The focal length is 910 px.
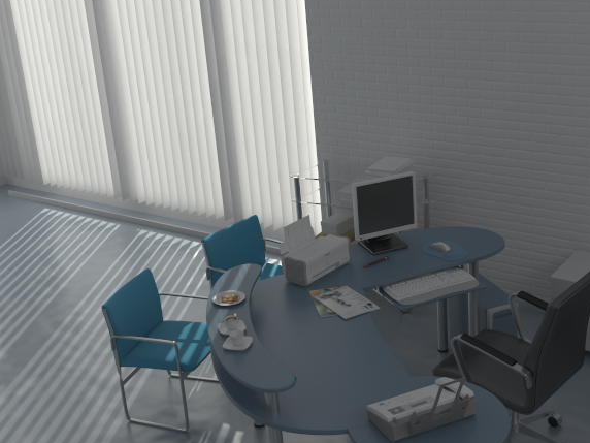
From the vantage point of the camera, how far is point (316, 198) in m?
6.24

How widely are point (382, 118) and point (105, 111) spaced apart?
2.86 m

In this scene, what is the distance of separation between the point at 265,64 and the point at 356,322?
294 centimetres

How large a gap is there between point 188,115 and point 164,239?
3.51 feet

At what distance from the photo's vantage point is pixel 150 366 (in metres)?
4.89

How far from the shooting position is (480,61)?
5.59 meters

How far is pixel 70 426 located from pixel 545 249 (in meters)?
3.05

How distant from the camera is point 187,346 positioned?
4997mm

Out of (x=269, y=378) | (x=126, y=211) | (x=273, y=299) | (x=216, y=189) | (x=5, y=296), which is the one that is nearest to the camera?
(x=269, y=378)

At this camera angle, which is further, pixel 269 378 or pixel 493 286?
pixel 493 286

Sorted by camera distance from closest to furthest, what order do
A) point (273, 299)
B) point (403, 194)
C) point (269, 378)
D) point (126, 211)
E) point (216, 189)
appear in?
point (269, 378)
point (273, 299)
point (403, 194)
point (216, 189)
point (126, 211)

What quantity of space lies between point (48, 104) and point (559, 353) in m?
5.67

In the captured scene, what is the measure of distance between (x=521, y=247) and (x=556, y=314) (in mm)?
1952

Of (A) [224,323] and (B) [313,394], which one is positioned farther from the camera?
(A) [224,323]

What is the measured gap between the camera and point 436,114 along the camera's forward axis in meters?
5.89

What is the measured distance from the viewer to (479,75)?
5.62 metres

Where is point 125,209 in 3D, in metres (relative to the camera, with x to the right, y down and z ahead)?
(-1.57, -0.11, 8.39)

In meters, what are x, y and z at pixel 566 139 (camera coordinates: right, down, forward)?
(1.60, -0.48, 5.43)

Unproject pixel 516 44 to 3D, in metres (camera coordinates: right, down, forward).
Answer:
(1.30, -1.04, 5.41)

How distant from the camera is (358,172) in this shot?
613 cm

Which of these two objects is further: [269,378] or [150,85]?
[150,85]

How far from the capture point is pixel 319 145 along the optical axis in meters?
6.54

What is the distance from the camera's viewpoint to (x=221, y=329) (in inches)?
159
